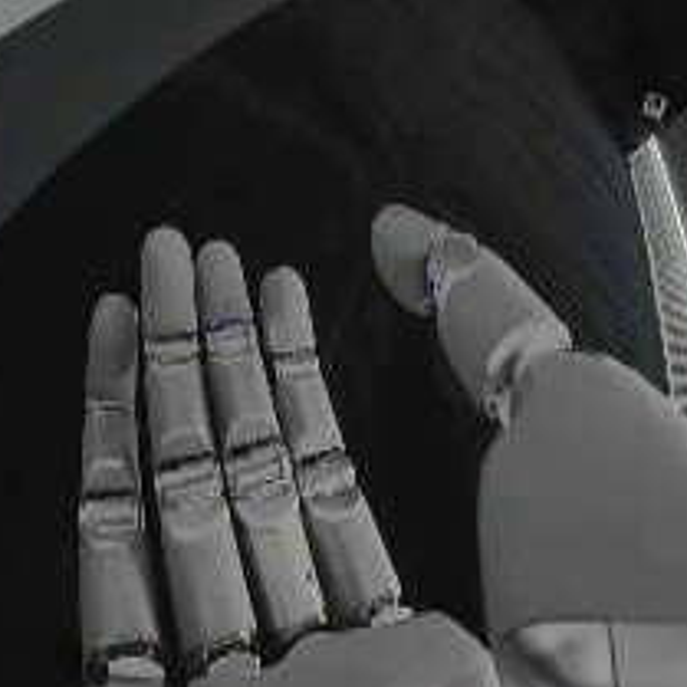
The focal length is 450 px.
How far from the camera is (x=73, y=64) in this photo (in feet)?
0.642

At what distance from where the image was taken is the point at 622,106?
2.450 m

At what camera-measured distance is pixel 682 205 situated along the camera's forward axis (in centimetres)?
204.4

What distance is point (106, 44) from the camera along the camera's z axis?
0.701ft

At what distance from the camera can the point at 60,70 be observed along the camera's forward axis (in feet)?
0.614

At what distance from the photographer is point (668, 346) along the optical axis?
1.726m

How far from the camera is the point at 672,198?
212.8cm

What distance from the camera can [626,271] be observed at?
5.786 ft

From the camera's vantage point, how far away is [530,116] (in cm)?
153.5
